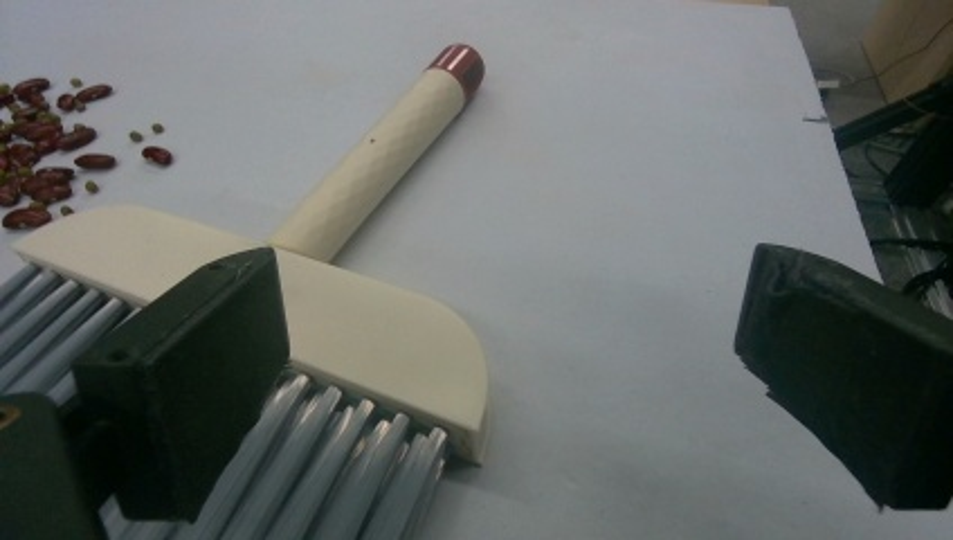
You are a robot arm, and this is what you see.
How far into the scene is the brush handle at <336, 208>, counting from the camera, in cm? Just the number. 17.4
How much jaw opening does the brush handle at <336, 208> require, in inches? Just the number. 0.8
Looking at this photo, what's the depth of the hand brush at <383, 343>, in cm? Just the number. 13.9
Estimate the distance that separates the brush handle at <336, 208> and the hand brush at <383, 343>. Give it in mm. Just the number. 60
